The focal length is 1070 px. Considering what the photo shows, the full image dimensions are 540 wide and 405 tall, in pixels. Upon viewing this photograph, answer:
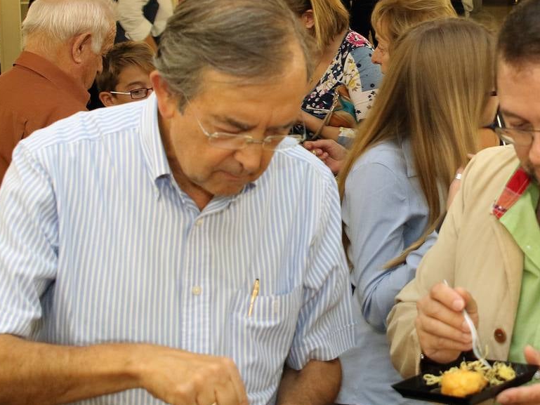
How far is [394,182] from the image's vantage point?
2572 mm

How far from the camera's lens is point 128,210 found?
1.79 m

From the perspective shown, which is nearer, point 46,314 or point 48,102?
point 46,314

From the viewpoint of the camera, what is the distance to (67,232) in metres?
1.77

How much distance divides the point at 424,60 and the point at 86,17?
1.43 meters

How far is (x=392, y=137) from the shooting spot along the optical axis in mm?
2641

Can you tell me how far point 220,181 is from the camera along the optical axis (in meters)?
1.77

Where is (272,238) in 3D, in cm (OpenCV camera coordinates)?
(1, 6, 188)

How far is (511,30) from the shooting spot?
5.94 ft

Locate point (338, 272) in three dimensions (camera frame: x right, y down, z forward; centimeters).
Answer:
(13, 13, 199)

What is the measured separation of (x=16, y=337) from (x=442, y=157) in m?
1.23

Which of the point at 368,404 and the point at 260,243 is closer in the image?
the point at 260,243

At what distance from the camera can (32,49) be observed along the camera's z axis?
11.8ft

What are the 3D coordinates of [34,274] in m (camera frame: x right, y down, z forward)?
(-0.37, 0.11, 1.73)

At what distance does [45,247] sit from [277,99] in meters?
0.45

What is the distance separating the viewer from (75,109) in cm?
347

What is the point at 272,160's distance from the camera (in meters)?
1.93

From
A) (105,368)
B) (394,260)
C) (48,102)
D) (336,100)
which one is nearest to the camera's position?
(105,368)

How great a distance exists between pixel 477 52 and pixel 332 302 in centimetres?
95

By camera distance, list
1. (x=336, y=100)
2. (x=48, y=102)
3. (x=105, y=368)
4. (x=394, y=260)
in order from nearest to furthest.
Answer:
1. (x=105, y=368)
2. (x=394, y=260)
3. (x=48, y=102)
4. (x=336, y=100)

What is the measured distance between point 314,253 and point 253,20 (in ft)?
1.55

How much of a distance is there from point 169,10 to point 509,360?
15.5ft

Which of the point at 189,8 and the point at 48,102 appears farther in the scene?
the point at 48,102
